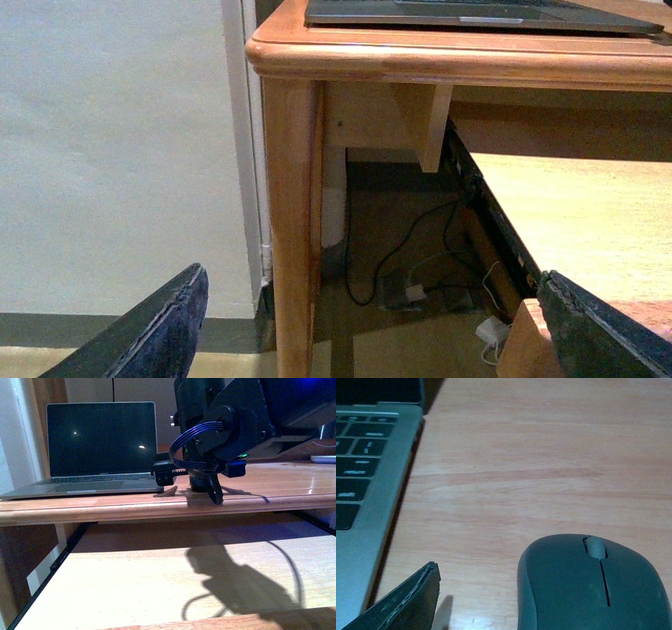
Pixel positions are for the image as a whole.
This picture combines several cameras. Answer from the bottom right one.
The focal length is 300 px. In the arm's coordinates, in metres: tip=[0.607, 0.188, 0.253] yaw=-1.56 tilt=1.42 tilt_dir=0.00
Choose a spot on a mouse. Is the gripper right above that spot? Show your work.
Mouse: at (596, 613)
Where the gripper would land: (555, 579)
Offset right in the picture ≈ 0.012 m
Offset up in the picture ≈ -0.014 m
Picture right, in the arm's axes = (cos(yaw), sin(yaw)) = (cos(-1.56), sin(-1.56)) = (0.011, -1.000)
Picture up, in the arm's axes = (-sin(yaw), cos(yaw)) = (1.000, 0.011)
Move = offset right · picture right + offset up · picture up = 0.012 · (0.011, -1.000) + (-0.014) · (1.000, 0.011) = (-0.014, -0.012) m
New position = tip + move = (0.607, 0.188) + (-0.014, -0.012) = (0.593, 0.176) m
Distance to move = √((-0.014)² + (-0.012)²) = 0.018 m
Lined up (within 0.02 m)? 0.018 < 0.02, so yes
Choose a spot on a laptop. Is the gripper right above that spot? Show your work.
Laptop: at (339, 475)
Where the gripper would land: (555, 579)
Offset right in the picture ≈ -0.111 m
Offset up in the picture ≈ 0.067 m
Picture right, in the arm's axes = (cos(yaw), sin(yaw)) = (cos(-1.56), sin(-1.56)) = (0.011, -1.000)
Picture up, in the arm's axes = (-sin(yaw), cos(yaw)) = (1.000, 0.011)
Move = offset right · picture right + offset up · picture up = -0.111 · (0.011, -1.000) + 0.067 · (1.000, 0.011) = (0.066, 0.112) m
New position = tip + move = (0.607, 0.188) + (0.066, 0.112) = (0.673, 0.300) m
Distance to move = √(0.066² + 0.112²) = 0.130 m
Lined up (within 0.02 m)? 0.130 ≥ 0.02, so no
